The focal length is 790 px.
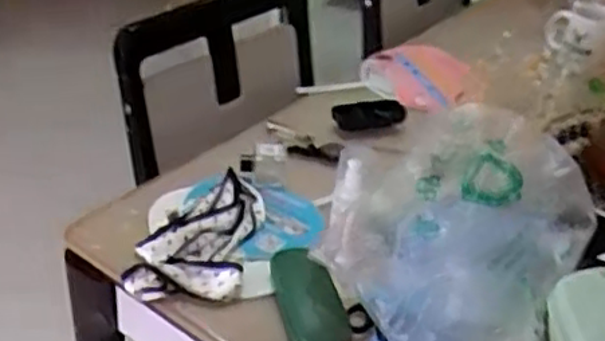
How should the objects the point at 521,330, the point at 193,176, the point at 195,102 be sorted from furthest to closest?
the point at 195,102, the point at 193,176, the point at 521,330

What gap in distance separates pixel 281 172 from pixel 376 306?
34.4 centimetres

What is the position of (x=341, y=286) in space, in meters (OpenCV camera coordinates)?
(0.042, 0.126, 0.864)

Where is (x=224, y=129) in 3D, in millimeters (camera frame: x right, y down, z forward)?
(-129, -68, 1311)

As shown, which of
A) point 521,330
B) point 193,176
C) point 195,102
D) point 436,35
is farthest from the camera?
point 436,35

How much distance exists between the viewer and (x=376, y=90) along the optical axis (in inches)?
51.95

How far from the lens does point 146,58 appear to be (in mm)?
1161

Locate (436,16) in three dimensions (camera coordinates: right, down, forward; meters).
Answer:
(0.277, -0.320, 1.725)

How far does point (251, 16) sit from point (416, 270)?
55.9cm

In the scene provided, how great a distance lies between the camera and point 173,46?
1.163 m

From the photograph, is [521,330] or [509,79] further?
[509,79]

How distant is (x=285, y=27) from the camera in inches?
50.51

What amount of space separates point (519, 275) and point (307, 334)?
9.03 inches

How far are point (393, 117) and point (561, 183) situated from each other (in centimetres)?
43.7

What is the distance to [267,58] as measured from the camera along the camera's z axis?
128.6 cm

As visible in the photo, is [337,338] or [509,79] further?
[509,79]

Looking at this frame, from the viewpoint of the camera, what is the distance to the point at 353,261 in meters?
0.843

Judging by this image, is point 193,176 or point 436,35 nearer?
point 193,176

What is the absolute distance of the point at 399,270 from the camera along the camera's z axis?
826mm

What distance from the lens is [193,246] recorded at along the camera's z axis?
3.089ft

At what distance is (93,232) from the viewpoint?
96.2 cm

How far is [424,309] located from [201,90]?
1.949 ft

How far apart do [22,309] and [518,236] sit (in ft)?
4.219
